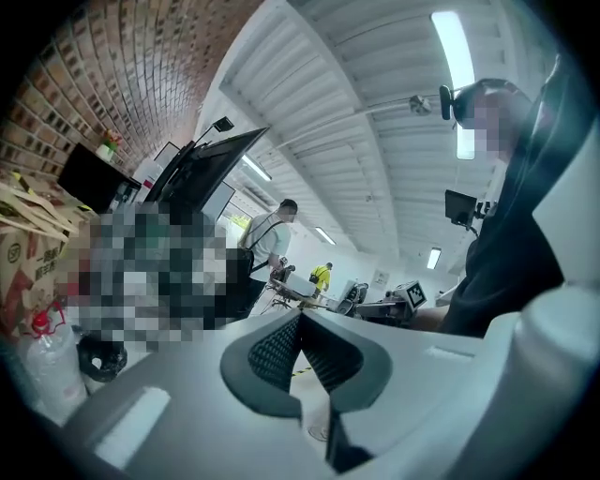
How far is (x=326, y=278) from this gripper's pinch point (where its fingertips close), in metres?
3.81

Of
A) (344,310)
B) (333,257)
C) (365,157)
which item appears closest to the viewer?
(365,157)

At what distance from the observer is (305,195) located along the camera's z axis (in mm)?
3586

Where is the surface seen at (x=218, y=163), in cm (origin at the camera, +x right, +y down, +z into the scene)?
(-39.3, -38.3, 59.4)

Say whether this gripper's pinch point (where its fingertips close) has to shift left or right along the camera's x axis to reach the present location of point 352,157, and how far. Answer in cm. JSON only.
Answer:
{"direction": "right", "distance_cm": 83.0}

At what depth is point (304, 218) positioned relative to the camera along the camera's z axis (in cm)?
459.1

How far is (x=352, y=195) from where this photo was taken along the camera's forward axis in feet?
9.05

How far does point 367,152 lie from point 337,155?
0.50 m

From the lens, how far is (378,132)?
4.509 ft

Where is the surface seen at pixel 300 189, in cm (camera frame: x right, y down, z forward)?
(4.7, -129.1, 344.0)

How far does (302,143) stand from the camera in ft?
6.87

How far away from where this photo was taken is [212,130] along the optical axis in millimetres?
2458

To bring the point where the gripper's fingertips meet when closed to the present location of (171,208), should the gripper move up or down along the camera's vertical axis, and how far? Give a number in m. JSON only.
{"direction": "up", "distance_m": 0.228}

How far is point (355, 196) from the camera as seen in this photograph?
8.980 ft

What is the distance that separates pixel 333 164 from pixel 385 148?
3.009ft

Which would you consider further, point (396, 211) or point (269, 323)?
point (396, 211)

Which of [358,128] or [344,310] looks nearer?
[358,128]

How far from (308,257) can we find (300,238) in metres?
0.84

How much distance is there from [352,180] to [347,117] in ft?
4.20

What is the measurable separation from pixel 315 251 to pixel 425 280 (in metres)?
3.64

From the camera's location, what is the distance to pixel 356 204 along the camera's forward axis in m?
2.98

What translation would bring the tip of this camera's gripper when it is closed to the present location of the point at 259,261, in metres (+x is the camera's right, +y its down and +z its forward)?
(-0.337, 0.115, 1.041)

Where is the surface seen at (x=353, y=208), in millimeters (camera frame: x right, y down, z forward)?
(1305, -766, 3166)

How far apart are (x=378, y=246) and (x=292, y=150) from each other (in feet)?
12.32

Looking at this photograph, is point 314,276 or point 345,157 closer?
point 345,157

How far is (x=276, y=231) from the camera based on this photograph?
115.8cm

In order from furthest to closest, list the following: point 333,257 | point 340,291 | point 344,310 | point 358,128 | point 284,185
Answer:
point 333,257 → point 340,291 → point 284,185 → point 344,310 → point 358,128
